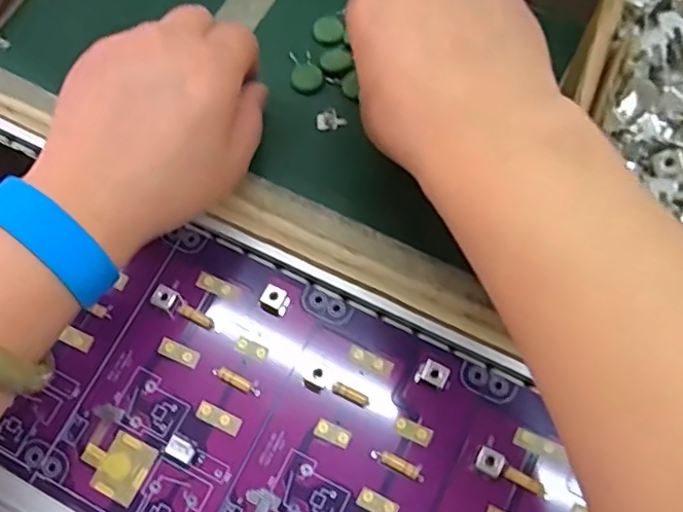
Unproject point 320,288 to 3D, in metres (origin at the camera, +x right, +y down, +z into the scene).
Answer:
(-0.011, 0.017, 0.302)

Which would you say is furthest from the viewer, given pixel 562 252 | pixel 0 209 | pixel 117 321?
pixel 117 321

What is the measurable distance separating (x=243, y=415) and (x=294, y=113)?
161 millimetres

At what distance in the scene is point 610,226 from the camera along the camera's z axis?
0.174 meters

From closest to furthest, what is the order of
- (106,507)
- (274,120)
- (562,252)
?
1. (562,252)
2. (106,507)
3. (274,120)

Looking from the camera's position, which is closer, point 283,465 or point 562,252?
point 562,252

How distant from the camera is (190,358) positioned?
0.282m

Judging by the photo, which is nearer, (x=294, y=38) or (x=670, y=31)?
(x=670, y=31)

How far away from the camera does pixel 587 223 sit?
177 millimetres

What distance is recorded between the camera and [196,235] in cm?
30.7

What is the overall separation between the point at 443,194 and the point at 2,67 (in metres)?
0.266

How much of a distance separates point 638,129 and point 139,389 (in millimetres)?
252

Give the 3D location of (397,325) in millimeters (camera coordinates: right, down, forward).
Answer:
(27, 35, 302)

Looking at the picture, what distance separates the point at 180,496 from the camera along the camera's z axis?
258 mm

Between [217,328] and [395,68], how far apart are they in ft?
0.474

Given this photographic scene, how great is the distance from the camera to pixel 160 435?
268 millimetres

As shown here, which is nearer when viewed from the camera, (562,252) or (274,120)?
(562,252)

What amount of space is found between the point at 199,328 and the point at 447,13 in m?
0.174

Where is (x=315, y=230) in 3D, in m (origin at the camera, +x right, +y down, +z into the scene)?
(-0.014, -0.012, 0.296)

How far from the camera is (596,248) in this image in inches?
6.86

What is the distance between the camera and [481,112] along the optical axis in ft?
0.661

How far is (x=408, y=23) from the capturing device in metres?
0.230

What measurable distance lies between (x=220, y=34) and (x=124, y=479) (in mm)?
203
